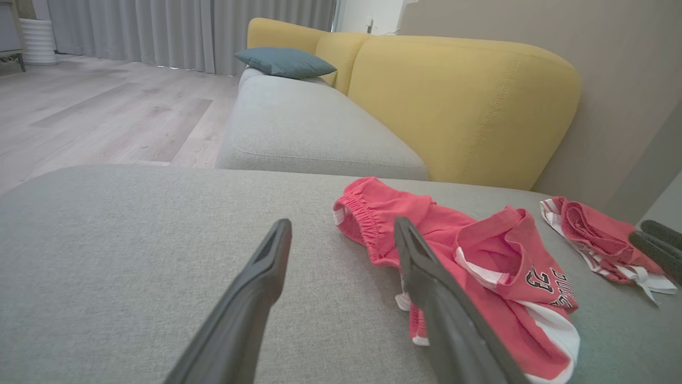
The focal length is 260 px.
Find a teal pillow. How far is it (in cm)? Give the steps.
Pixel: (285, 62)
Edge pixels: (235, 54), (336, 70)
Span in pixels = sqrt((336 - 235)^2 + (70 - 54)^2) = 102 px
Real span ≈ 65.5 cm
Depth = focal length * real span / span in pixels = 260 * 65.5 / 102 = 167.0 cm
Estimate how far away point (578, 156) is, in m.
0.690
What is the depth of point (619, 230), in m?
0.373
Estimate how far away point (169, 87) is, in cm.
220.5
